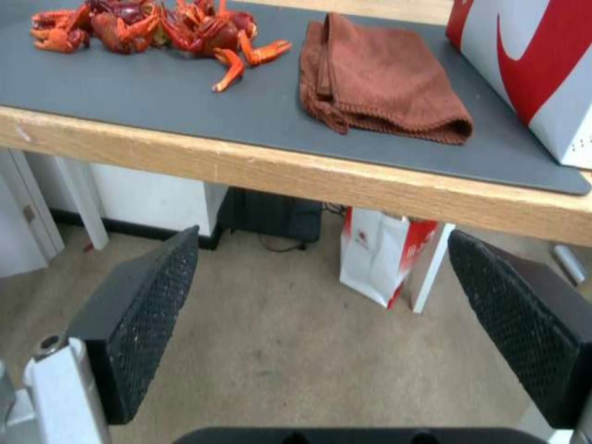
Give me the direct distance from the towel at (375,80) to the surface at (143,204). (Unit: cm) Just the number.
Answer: 107.4
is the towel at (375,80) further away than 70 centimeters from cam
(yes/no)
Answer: no
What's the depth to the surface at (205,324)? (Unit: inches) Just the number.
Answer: 38.4
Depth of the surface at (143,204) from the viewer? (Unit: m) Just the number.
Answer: 1.127
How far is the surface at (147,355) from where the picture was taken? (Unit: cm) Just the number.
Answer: 8.5
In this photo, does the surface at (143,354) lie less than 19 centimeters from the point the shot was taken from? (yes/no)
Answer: yes
